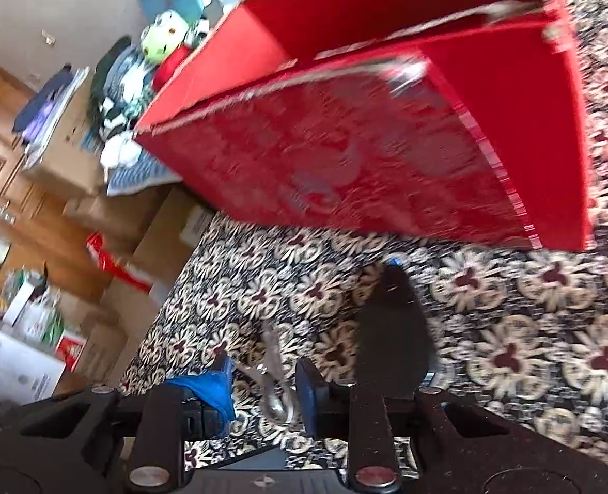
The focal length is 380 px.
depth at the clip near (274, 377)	220 millimeters.
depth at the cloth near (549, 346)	142 millimeters.
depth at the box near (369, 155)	163 millimeters.
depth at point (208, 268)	328 millimeters.
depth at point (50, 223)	1980 millimeters.
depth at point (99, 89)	806 millimeters.
